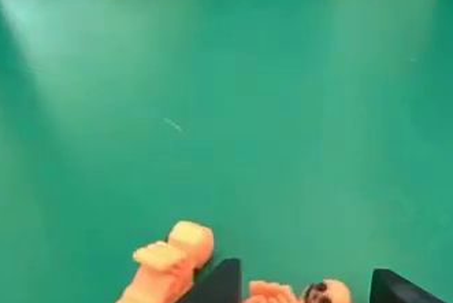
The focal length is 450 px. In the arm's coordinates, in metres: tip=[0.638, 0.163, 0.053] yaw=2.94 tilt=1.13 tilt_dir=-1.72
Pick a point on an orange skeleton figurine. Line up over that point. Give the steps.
Orange skeleton figurine: pixel (173, 258)
Going straight down, the gripper lands at: (302, 288)
Error right in the picture ≈ -0.031 m
Error up in the picture ≈ 0.005 m
Picture right, in the arm's axes = (cos(yaw), sin(yaw)) = (cos(2.94), sin(2.94)) = (-0.980, 0.200)
Picture up, in the arm's axes = (-sin(yaw), cos(yaw)) = (-0.200, -0.980)
Move = error right · picture right + error up · picture up = -0.031 · (-0.980, 0.200) + 0.005 · (-0.200, -0.980) = (0.029, -0.011) m
Goal = tip + move = (0.638, 0.163) + (0.029, -0.011) = (0.667, 0.152) m
Length of the move = √(0.029² + (-0.011)²) = 0.031 m
Already lined up (within 0.02 m)? 0.031 ≥ 0.02, so no
